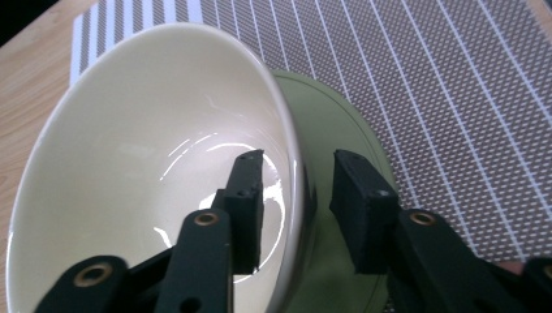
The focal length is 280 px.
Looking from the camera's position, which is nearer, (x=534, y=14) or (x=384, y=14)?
(x=534, y=14)

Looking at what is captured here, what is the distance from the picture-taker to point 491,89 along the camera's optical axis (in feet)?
0.371

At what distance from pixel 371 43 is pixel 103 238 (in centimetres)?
15.3

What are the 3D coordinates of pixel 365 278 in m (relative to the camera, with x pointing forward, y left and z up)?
(0.112, -0.036, -0.048)

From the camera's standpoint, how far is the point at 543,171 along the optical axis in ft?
0.330

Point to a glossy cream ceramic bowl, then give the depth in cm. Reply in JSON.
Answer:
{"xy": [150, 170], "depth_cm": 14.5}

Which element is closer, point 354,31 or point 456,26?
point 456,26

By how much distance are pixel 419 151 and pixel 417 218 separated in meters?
0.058

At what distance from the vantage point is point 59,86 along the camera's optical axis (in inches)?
10.43

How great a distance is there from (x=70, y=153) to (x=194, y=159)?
0.055 m

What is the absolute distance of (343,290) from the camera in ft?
0.376

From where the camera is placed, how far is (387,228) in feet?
0.240

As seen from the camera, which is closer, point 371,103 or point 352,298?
point 352,298

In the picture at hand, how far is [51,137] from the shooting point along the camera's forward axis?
12.3 cm

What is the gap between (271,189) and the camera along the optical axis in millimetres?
126

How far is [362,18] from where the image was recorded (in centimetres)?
14.5

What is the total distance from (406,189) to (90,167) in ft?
0.472

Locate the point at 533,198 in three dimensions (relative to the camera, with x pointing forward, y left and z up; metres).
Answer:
(0.100, -0.091, -0.015)
